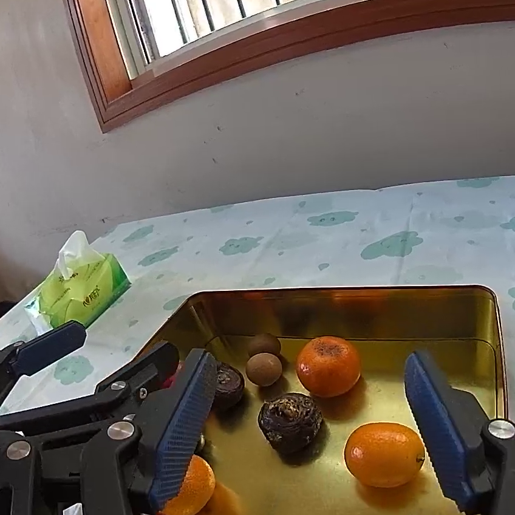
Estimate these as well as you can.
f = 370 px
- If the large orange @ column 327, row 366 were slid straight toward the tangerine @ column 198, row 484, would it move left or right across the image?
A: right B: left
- B
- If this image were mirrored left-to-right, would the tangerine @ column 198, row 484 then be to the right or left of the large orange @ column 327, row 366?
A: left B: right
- B
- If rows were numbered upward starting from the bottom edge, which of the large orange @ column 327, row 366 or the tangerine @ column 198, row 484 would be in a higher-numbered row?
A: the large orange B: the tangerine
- A
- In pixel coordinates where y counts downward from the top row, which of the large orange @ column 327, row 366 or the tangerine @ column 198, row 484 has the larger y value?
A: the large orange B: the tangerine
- B
